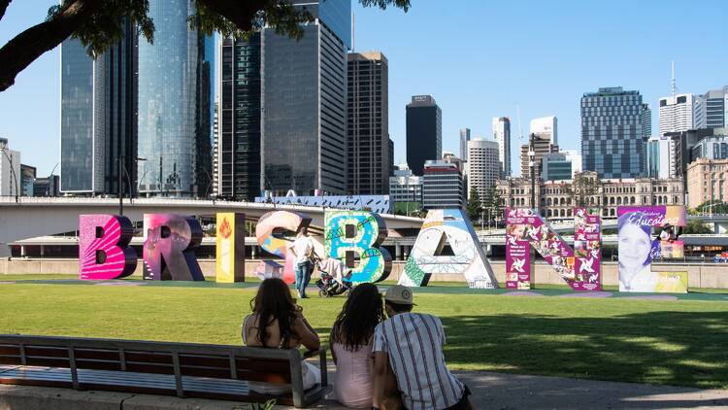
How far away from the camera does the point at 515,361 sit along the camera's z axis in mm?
9445

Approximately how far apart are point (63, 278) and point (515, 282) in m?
21.6

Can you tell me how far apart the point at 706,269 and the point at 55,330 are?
25819 mm

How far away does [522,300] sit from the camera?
1989 cm

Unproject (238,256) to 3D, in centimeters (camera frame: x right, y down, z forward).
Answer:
(-512, 208, 2823)

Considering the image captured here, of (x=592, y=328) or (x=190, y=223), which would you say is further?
(x=190, y=223)

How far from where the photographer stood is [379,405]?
557 centimetres

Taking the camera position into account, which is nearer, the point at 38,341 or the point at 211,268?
the point at 38,341

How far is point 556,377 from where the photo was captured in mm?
8430

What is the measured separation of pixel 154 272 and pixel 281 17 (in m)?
18.6

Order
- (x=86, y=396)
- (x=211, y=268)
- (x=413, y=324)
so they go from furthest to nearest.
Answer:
1. (x=211, y=268)
2. (x=86, y=396)
3. (x=413, y=324)

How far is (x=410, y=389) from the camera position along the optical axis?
18.3ft

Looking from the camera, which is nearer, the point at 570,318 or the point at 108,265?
the point at 570,318

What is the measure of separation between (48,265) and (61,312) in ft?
81.5

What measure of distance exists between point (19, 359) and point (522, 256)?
20.6 meters

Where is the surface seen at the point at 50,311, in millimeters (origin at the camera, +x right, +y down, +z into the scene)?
(-7441, 2526, 16469)

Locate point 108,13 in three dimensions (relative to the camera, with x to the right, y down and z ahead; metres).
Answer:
(-4.43, -3.32, 11.99)

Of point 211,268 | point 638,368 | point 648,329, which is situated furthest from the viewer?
point 211,268

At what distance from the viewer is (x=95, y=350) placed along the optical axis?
23.0ft

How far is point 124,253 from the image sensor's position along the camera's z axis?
29.8 meters

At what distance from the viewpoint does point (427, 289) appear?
2491cm

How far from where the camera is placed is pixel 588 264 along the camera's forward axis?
24.7 meters

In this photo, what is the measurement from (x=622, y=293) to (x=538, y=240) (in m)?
3.49
